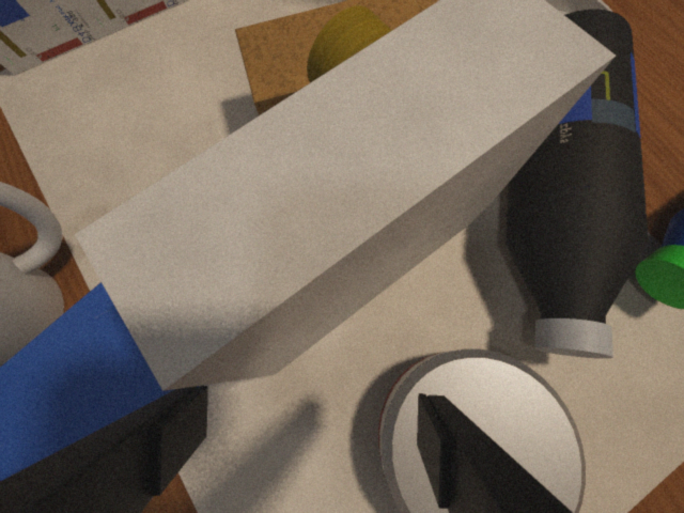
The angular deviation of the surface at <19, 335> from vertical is 6 deg.
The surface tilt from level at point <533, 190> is 59 deg.
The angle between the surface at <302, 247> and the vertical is 90 deg.
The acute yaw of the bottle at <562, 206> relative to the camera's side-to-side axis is 81 deg.
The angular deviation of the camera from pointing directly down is 17 deg.
